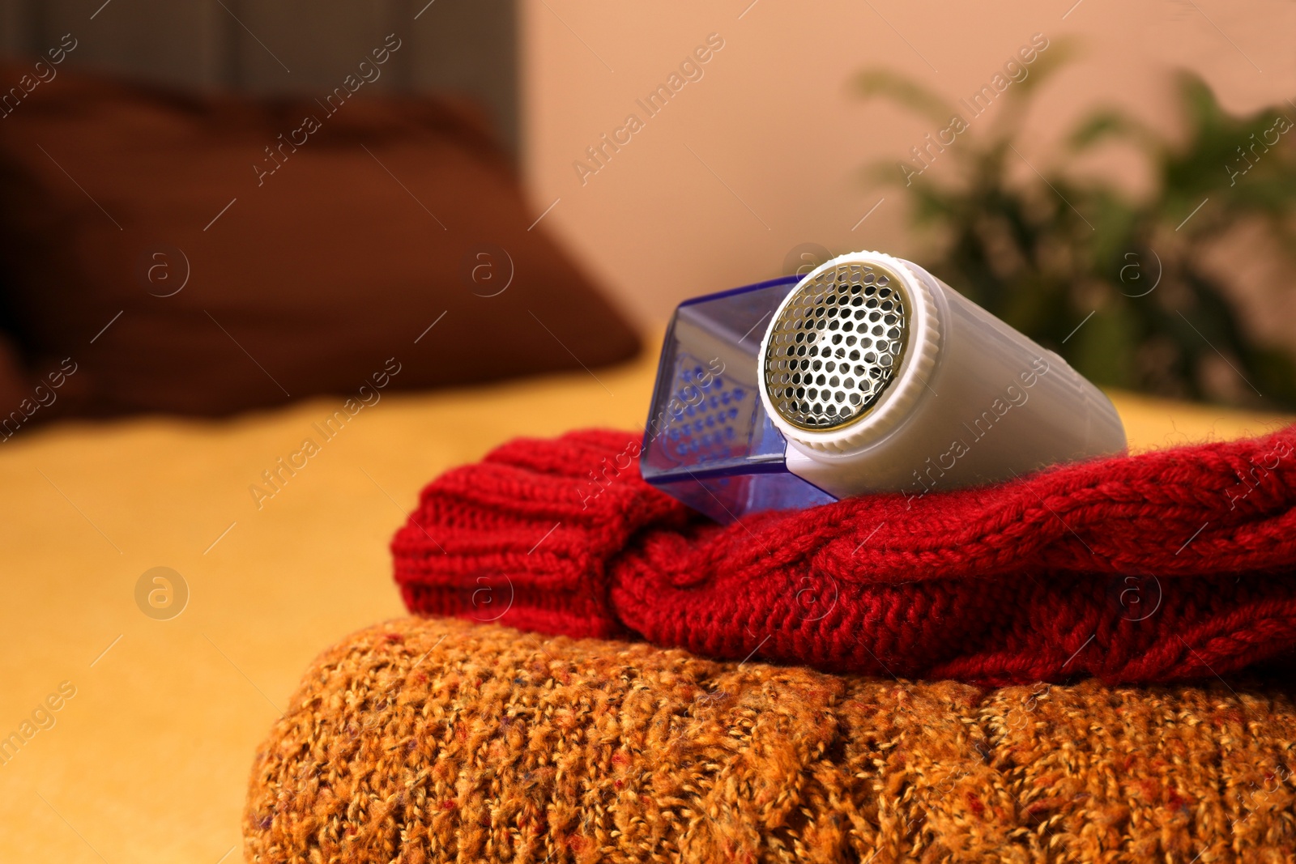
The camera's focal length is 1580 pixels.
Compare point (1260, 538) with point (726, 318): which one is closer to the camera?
point (1260, 538)
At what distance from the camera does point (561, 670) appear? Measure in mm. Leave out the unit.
411
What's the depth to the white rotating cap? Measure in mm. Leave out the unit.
398
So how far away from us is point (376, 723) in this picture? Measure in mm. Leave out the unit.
410
